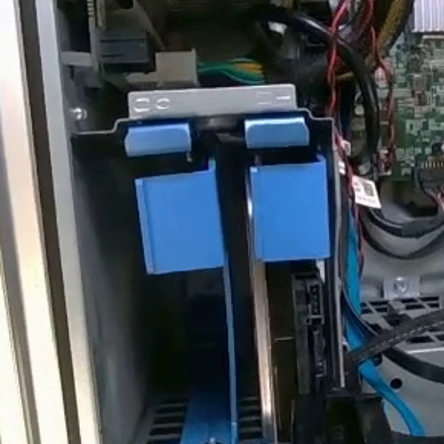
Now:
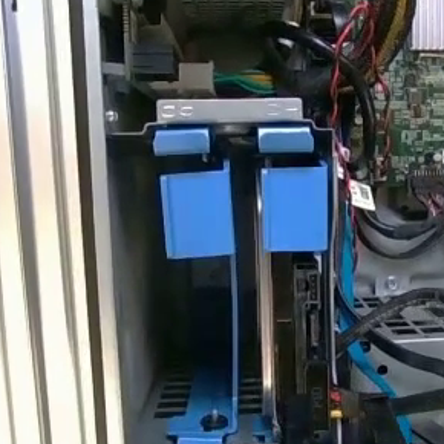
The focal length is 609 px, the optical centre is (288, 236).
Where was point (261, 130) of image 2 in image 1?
[248, 123]
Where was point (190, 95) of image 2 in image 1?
[169, 87]
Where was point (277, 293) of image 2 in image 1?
[274, 308]
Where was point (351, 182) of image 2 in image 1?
[353, 178]
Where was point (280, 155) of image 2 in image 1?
[272, 150]
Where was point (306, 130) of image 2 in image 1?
[301, 121]
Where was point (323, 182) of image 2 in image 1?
[322, 179]
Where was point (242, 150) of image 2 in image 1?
[231, 148]
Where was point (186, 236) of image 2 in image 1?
[167, 246]
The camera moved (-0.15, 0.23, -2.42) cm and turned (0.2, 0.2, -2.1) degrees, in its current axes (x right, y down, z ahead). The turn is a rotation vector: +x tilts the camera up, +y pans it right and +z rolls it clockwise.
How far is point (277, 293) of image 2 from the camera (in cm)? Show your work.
In image 1: (274, 308)
Lens distortion: small
Without the rotation = (274, 308) rotated by (-0.2, -0.2, 2.1) degrees = (269, 310)
Shift in y = 310 - 293 = 17 px
Pixels from centre = 310 - 236 = 74 px
Depth = (focal length * move down - pixels from centre * move ahead) / shift = (609 * 0.23 - 74 * (-2.42)) / 17 = (140.07 - (-179.08)) / 17 = 319.15 / 17 = 18.8 cm
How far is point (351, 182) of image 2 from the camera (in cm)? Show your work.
In image 1: (353, 178)
Lens distortion: small
Without the rotation = (353, 178) rotated by (-0.2, -0.2, 2.1) degrees = (353, 183)
Shift in x = 353 - 351 = 2 px, too small to triangulate
Depth by eye: about 27.6 cm
